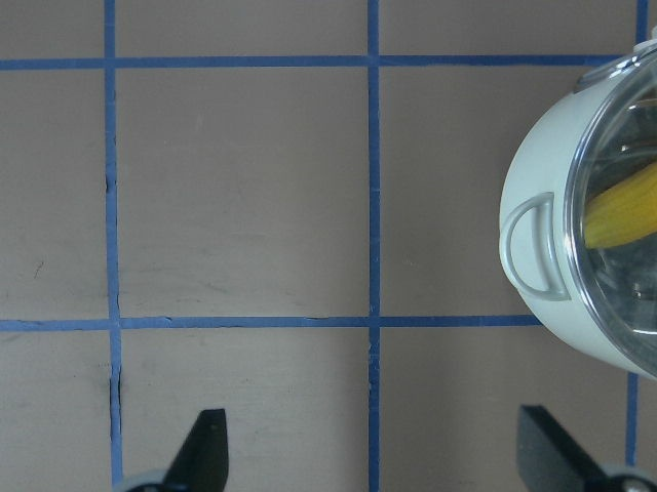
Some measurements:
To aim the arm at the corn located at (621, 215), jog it 0.20 metres right and 0.06 metres up.
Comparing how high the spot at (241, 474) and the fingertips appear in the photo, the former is lower.
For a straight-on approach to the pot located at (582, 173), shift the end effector 0.15 metres right and 0.09 metres up.
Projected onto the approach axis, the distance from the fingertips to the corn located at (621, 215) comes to 0.19 metres.
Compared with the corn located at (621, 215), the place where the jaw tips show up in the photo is lower.
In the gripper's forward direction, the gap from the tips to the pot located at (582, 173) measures 0.15 metres.
